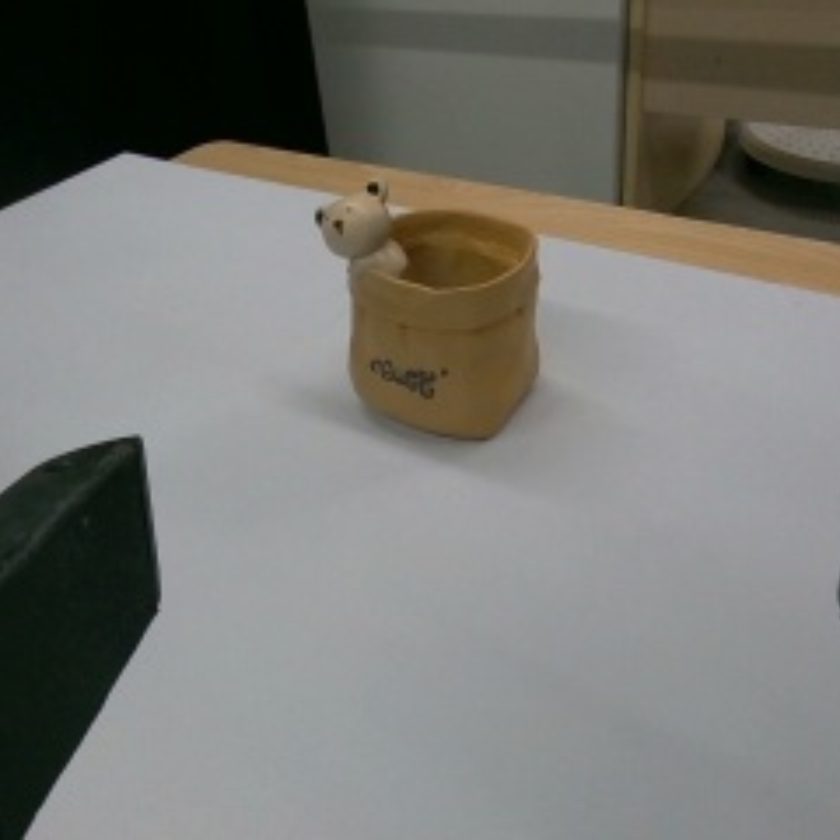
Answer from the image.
**Question:** How much jaw opening does the small tan pot require?
**Answer:** 2.9 inches.

**Question:** distance camera the small tan pot
**Answer:** 11.8 inches.

